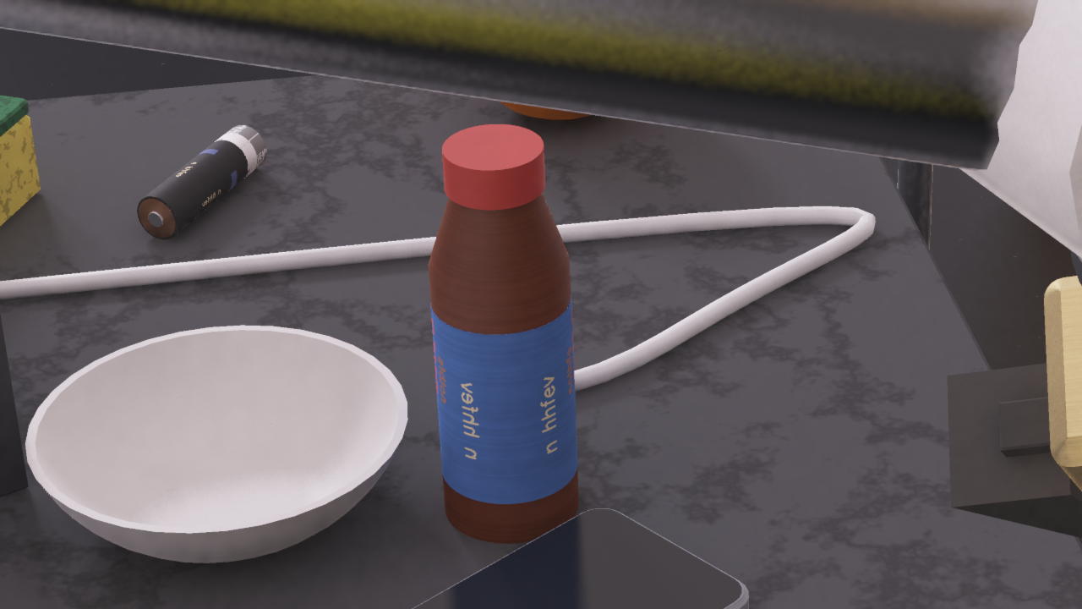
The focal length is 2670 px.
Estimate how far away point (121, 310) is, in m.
0.967
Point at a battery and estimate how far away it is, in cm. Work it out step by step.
Pixel: (201, 182)
Opposite edges: (187, 163), (217, 200)
Size in the image = √((217 − 187)² + (200 − 163)²) = 48 px
Physical size ≈ 1.8 cm
Distance = focal length × physical size ÷ size in the image = 2670 × 1.8 ÷ 48 = 100.1 cm
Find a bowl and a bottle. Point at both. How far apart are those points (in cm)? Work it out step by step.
Bowl: at (218, 441), depth ≈ 88.1 cm
Bottle: at (503, 341), depth ≈ 79.5 cm
Gap across the image ≈ 10.1 cm
Depth gap = 88.1 − 79.5 = 8.6 cm
Straight-line distance = √(gap across the image² + depth gap²) = √(10.1² + 8.6²) = 13.3 cm
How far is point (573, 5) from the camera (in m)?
0.392
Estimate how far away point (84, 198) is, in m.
1.043
